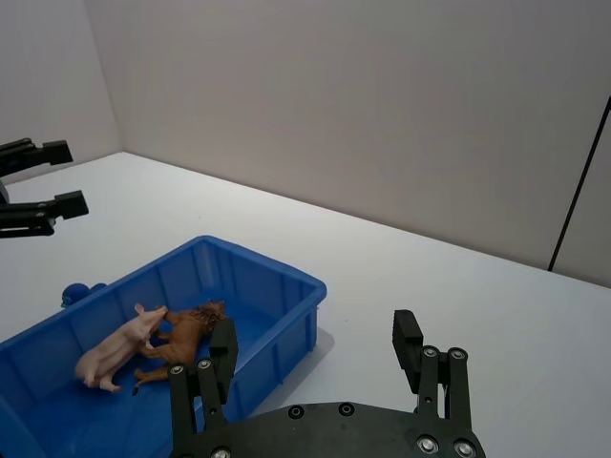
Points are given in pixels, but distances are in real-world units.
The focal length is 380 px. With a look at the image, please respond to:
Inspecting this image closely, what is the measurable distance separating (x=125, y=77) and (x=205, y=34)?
0.975ft

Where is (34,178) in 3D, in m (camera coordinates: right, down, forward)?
(-0.590, -0.111, 0.816)

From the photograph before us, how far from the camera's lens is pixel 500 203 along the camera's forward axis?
1.580 feet

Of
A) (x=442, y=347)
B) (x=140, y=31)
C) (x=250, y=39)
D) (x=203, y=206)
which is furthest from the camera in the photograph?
(x=140, y=31)

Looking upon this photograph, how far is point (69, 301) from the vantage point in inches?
15.61

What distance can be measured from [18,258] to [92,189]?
0.799 ft

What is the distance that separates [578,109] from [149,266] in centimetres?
47.9

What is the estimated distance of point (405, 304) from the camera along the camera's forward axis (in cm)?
43.1

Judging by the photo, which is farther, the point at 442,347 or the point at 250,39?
the point at 250,39

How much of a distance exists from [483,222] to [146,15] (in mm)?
701

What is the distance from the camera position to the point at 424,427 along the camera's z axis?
3.87 inches

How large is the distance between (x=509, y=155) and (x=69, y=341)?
511 millimetres

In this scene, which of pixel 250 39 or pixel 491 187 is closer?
pixel 491 187

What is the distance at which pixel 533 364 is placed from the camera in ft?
1.154

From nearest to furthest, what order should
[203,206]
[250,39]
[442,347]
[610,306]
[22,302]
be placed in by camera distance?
[442,347] → [610,306] → [22,302] → [250,39] → [203,206]

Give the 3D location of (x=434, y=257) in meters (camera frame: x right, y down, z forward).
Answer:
(0.178, 0.038, 0.510)

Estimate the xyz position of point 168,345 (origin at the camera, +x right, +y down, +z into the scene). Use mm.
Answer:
(-129, 111, 356)

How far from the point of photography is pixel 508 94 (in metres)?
0.426

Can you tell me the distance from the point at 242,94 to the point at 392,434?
643mm

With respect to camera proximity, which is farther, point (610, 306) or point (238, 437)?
point (610, 306)

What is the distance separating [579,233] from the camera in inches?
17.35

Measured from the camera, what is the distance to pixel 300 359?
36.4 centimetres

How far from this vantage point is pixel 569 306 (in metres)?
0.417
